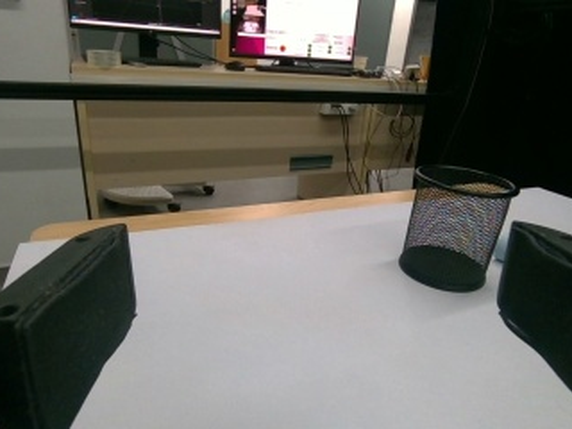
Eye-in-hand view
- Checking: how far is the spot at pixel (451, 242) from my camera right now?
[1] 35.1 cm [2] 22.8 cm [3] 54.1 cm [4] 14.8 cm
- [1]
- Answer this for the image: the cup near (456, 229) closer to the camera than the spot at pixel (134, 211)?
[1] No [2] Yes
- [2]
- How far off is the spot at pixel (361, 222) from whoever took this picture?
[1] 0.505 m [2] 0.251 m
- [1]
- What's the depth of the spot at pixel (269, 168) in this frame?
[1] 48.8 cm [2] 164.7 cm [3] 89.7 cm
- [2]
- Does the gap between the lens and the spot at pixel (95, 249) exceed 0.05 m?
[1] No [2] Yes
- [2]
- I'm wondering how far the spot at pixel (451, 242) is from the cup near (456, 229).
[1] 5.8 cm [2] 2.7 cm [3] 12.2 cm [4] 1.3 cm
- [4]
